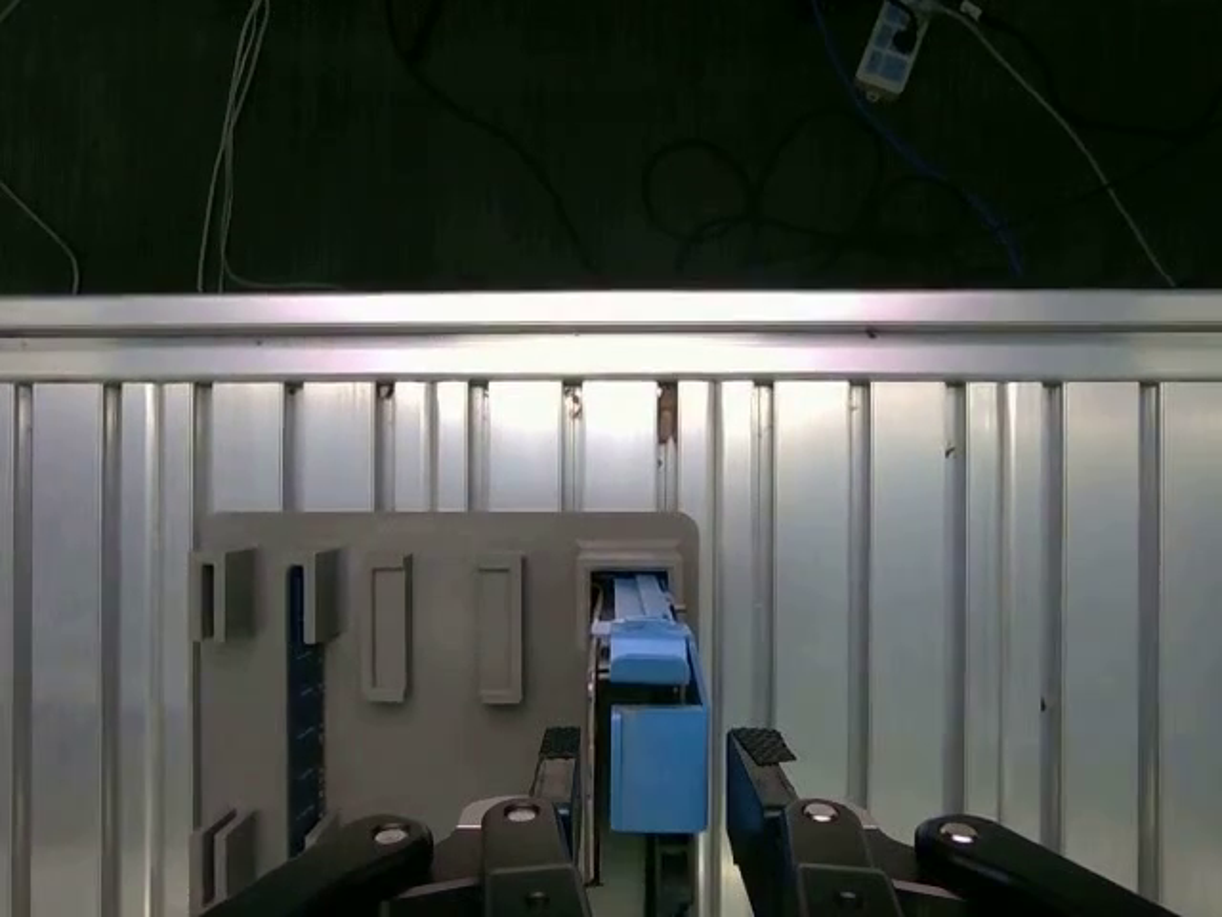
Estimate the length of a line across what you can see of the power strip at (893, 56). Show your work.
Actual size ≈ 7.1 cm
Endpoints: (868, 46), (912, 63)
Size in the image = sqrt((912 - 868)^2 + (63 - 46)^2) = 47 px
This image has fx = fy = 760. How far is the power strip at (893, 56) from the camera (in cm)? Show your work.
Depth = focal length * actual size / size in the image = 760 * 7.1 / 47 = 114.8 cm
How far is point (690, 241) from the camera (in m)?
1.138
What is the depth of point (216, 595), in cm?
29.2
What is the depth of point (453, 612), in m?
0.311
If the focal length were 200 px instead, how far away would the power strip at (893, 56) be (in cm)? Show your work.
Depth = focal length * actual size / size in the image = 200 * 7.1 / 47 = 30.2 cm
